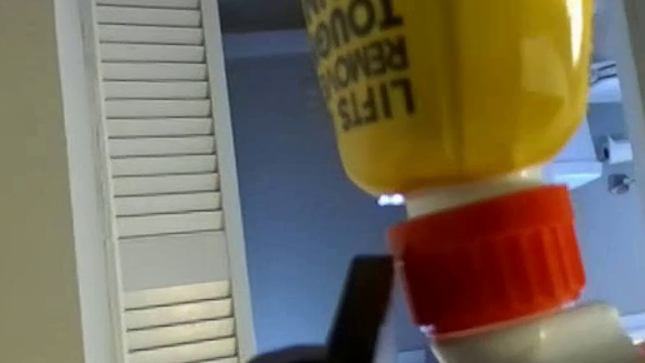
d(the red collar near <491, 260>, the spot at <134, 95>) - 150 cm
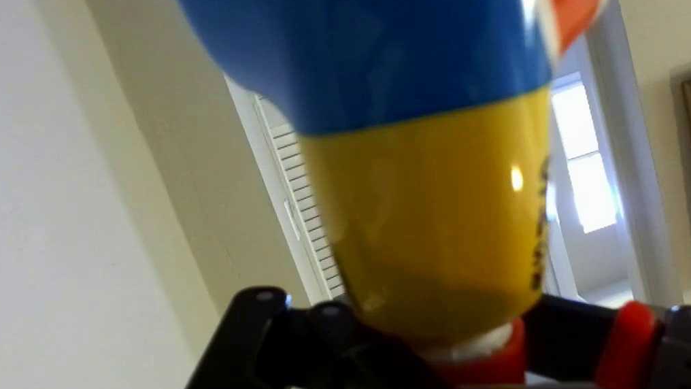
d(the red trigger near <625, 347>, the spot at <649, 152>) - 118 cm
